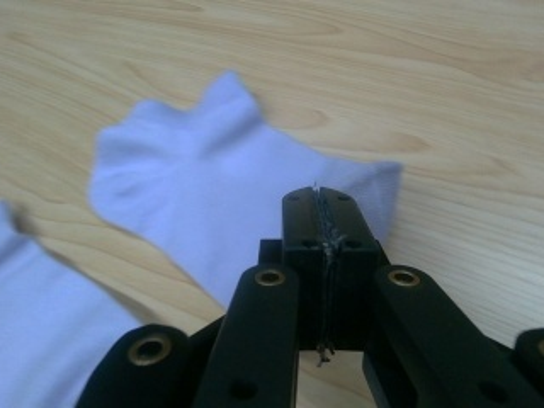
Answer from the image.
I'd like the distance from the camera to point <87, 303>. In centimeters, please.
about 16.2cm

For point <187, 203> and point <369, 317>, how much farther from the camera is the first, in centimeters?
about 9.9cm

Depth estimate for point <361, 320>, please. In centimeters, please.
about 8.0cm

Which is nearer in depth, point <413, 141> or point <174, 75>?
point <413, 141>

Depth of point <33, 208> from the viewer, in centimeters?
about 19.8cm

